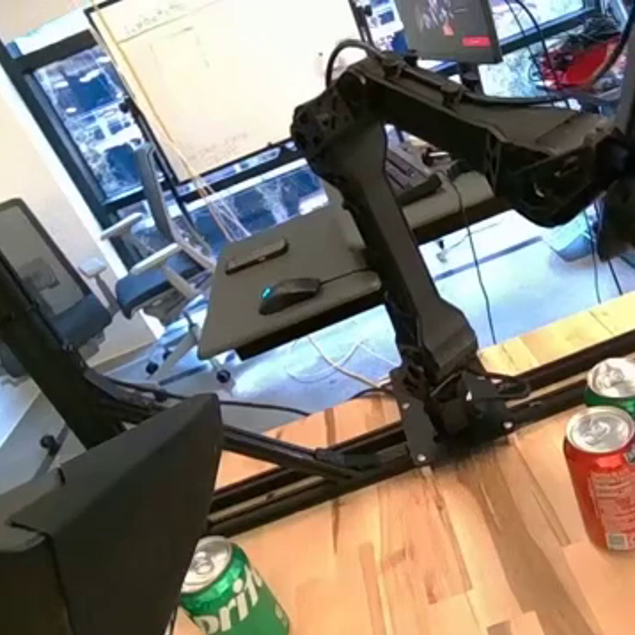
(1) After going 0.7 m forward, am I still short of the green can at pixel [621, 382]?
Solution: Nope
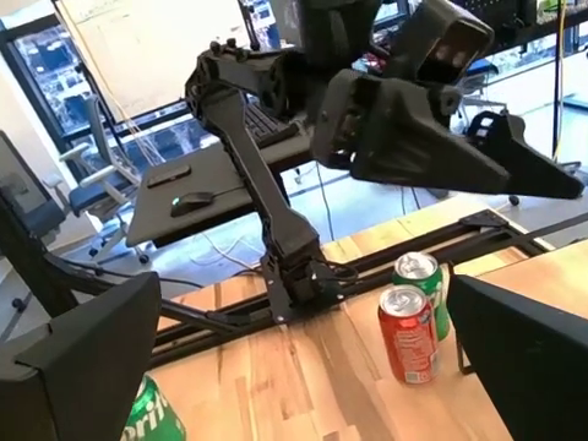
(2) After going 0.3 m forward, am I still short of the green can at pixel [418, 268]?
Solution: Yep
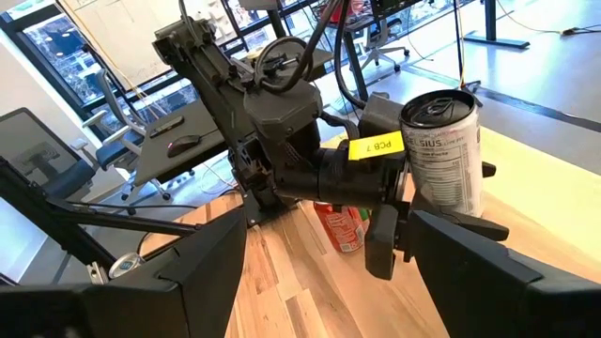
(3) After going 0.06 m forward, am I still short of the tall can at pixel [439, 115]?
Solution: Yep
